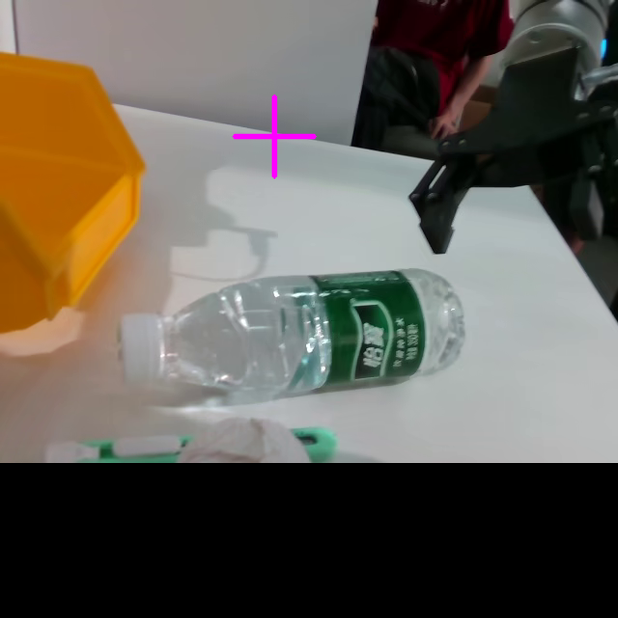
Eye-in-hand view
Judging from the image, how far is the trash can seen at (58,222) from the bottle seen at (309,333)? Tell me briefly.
roughly 0.201 m
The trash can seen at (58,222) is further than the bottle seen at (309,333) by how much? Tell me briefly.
That's about 0.105 m.
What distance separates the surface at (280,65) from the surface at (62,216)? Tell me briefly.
Straight line: 0.374 m.
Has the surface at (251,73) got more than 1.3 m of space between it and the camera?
No
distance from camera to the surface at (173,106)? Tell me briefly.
0.717 m from the camera.
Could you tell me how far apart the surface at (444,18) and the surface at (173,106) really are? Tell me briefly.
About 1.450 m apart.
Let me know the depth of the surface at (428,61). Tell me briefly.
Maybe 1.876 m.
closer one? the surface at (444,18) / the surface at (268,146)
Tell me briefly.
The surface at (268,146).
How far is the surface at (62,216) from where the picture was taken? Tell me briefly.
About 0.384 m from the camera.
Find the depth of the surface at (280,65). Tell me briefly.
Its depth is about 0.683 m.
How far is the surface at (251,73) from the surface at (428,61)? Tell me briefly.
I get 1.321 m.
